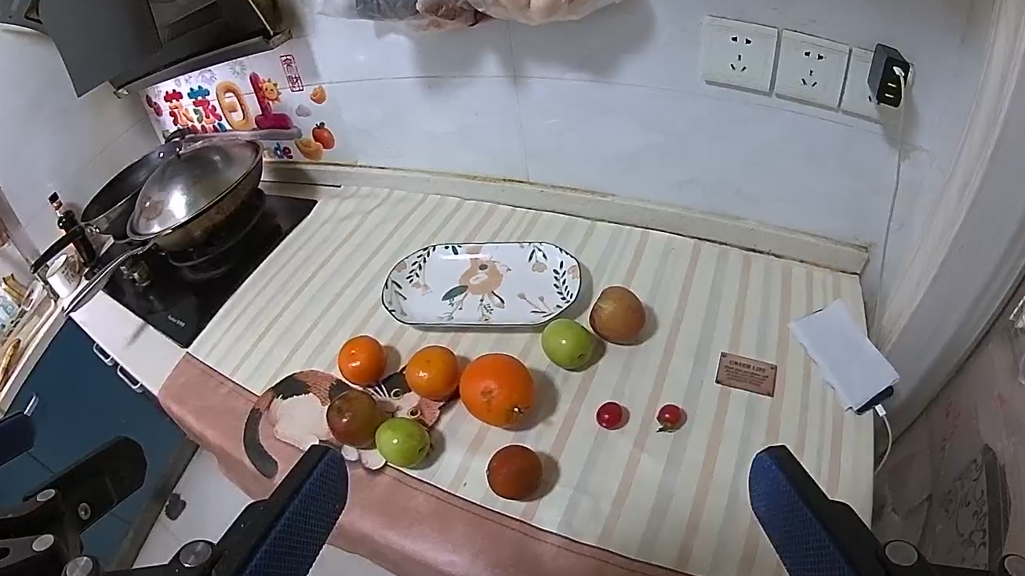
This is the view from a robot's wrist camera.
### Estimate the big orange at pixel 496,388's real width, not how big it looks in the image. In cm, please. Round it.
About 8 cm

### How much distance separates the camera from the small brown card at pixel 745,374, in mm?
About 547 mm

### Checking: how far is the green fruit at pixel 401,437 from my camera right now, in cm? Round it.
About 48 cm

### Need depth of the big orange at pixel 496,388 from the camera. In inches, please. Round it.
About 19 in

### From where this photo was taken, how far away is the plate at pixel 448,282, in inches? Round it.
About 27 in

